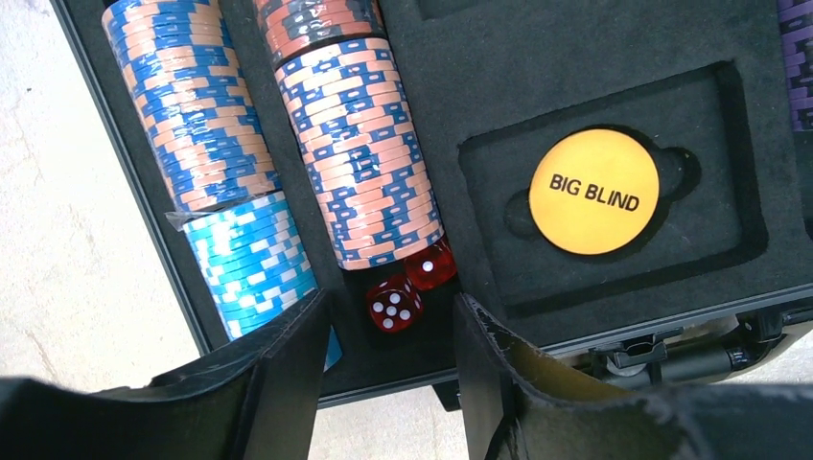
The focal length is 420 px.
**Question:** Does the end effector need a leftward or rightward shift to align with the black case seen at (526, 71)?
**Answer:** right

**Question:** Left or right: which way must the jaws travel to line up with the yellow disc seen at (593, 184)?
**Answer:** right

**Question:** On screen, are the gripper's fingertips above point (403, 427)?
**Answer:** yes

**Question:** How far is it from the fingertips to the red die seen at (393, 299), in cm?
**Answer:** approximately 1 centimeter

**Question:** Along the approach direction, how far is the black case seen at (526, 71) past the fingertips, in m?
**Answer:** approximately 0.05 meters

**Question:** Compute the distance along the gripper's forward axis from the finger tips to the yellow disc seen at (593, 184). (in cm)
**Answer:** approximately 4 centimeters

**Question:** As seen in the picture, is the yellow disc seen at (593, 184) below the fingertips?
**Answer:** no

